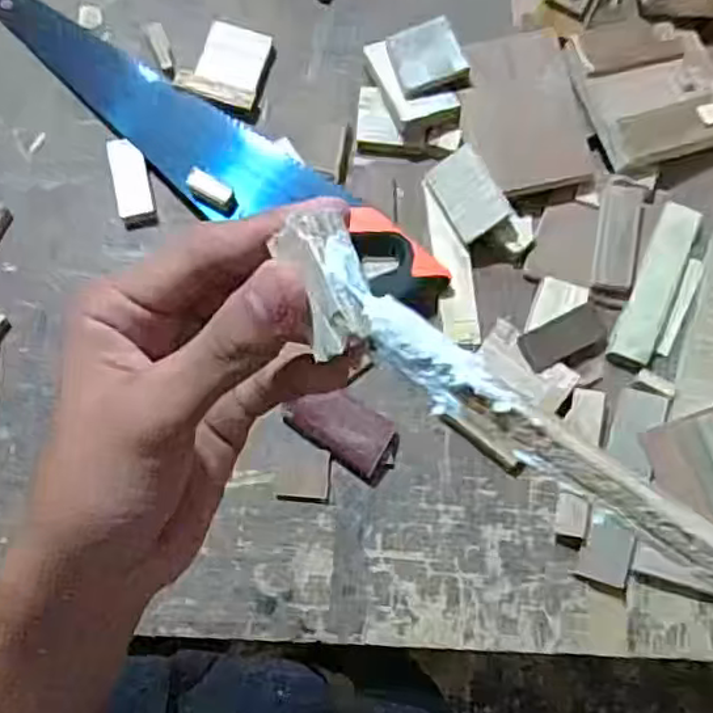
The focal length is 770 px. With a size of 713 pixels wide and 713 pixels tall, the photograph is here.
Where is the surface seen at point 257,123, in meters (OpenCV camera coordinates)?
(-0.098, -0.220, 0.763)

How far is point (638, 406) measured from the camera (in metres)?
0.721

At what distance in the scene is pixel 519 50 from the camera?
0.767 metres

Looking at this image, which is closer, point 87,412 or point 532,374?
point 87,412

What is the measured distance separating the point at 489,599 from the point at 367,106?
47.7 cm

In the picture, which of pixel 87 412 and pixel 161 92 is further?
pixel 161 92

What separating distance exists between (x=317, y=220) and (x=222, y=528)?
516 mm

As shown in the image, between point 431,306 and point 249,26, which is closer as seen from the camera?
point 431,306

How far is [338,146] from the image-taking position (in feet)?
2.496

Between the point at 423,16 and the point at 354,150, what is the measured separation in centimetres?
15.9

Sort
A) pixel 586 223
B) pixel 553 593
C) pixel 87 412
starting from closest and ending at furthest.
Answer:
pixel 87 412, pixel 553 593, pixel 586 223

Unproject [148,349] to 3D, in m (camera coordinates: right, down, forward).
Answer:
(-0.067, -0.002, 0.242)

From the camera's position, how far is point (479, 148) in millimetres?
768

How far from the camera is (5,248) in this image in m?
0.721

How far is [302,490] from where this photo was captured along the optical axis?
2.260 feet

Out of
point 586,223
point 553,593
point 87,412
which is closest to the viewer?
point 87,412

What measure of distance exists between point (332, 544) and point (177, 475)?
0.469 m

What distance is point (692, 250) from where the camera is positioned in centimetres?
76.4

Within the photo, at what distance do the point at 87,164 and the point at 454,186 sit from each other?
34.9 centimetres

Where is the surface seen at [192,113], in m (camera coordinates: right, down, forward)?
(-0.161, -0.231, 0.761)

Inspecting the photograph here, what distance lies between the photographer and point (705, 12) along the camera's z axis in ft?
2.585

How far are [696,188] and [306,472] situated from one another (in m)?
0.450

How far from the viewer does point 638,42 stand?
79.0 centimetres
